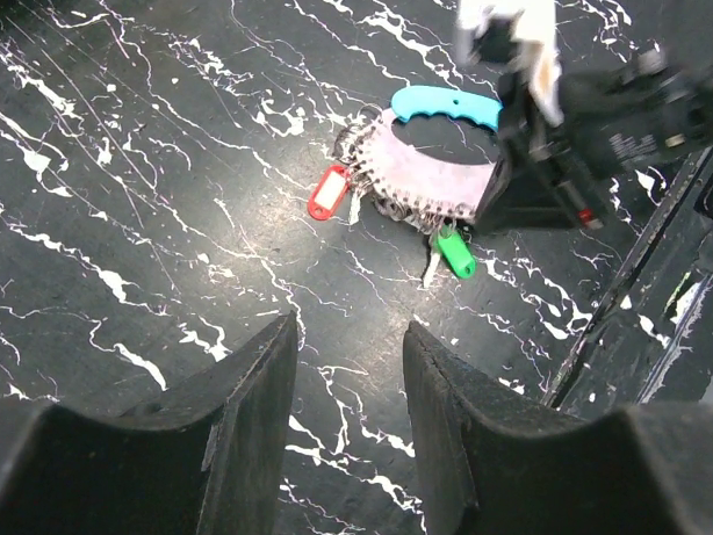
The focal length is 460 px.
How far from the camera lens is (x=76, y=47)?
351mm

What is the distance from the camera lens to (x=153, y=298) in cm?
34.5

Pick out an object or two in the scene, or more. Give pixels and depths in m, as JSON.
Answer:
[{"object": "black rail", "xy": [684, 280], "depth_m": 0.441}, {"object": "plate", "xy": [424, 179], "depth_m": 0.375}]

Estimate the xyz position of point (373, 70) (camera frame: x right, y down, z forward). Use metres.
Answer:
(0.015, -0.172, 0.398)

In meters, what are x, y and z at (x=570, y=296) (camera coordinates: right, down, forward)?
(0.195, 0.026, 0.414)

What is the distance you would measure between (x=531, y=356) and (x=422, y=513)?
0.16 metres

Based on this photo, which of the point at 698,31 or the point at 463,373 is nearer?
the point at 463,373

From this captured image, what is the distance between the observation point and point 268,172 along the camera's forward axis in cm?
37.1

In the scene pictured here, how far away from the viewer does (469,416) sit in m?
0.07

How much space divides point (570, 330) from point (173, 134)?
38.0 centimetres

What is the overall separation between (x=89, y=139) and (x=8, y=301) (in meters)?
0.13

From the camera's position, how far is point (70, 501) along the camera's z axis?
3.7cm

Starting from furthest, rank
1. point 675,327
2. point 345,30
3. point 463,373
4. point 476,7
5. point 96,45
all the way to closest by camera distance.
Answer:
point 675,327
point 345,30
point 96,45
point 476,7
point 463,373

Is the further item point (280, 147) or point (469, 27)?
point (280, 147)

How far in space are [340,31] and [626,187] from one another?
304 mm

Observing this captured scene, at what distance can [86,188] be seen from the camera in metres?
0.34

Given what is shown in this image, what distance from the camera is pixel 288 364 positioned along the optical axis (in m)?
0.13

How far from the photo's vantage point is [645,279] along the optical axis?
43.2cm
